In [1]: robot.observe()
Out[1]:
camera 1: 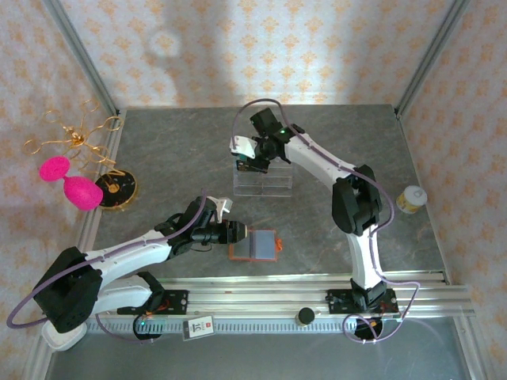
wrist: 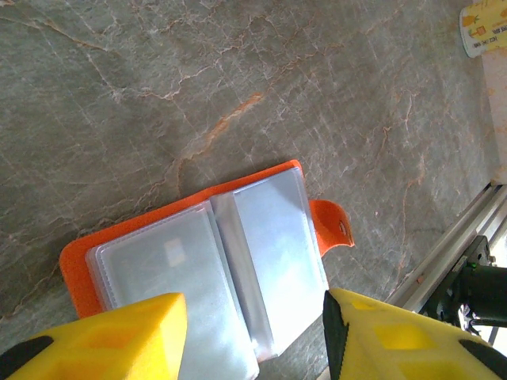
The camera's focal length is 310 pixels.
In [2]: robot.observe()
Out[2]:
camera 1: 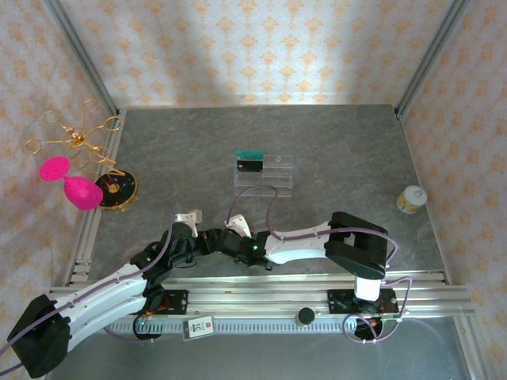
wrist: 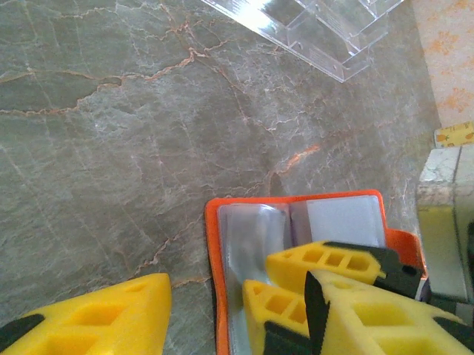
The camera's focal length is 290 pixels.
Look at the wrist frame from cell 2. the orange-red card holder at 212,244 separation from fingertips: 65 mm.
